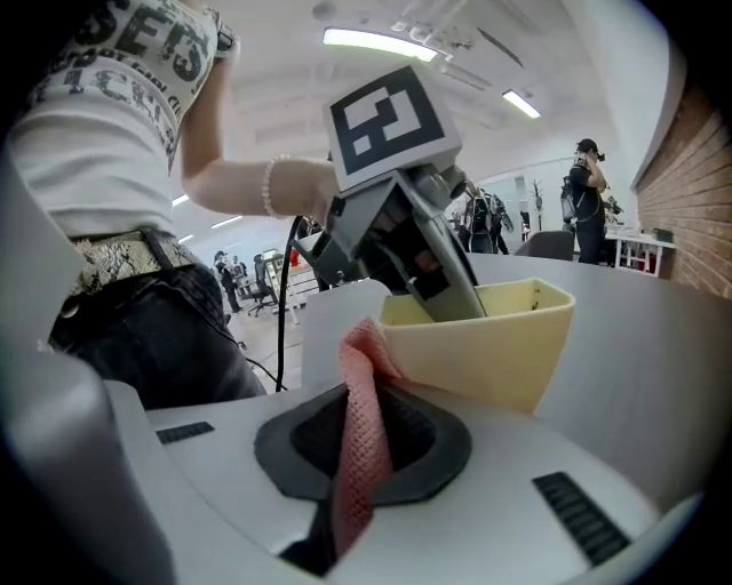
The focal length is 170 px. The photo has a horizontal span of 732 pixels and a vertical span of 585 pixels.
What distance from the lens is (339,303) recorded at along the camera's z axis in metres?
0.498

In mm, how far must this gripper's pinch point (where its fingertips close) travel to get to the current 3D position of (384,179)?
120

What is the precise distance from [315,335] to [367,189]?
0.310 m

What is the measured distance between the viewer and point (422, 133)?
0.239 ft

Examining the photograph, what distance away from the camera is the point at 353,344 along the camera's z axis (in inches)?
3.46

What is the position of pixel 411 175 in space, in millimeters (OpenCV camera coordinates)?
(28, -74, 99)

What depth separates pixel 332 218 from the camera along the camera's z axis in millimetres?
115

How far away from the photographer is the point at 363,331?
0.293 feet

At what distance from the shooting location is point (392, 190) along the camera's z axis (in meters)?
0.094

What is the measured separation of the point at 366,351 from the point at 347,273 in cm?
7.6

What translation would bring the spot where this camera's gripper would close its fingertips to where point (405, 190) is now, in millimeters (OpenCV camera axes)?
(29, -112, -13)

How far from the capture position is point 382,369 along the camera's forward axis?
0.089m

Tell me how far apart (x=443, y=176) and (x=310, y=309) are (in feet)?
1.582

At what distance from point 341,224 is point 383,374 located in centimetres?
9.8

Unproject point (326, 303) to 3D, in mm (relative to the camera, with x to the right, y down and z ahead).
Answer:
(-130, 45, 522)

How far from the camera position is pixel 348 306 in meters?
0.452

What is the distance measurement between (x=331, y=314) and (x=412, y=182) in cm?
37.5

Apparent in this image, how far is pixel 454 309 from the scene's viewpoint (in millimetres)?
115

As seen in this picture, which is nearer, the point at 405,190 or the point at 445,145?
the point at 445,145

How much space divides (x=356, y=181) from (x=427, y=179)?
46 mm

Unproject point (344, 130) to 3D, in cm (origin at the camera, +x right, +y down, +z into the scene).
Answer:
(-1.6, -10.8, 9.2)

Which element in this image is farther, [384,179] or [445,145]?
[384,179]
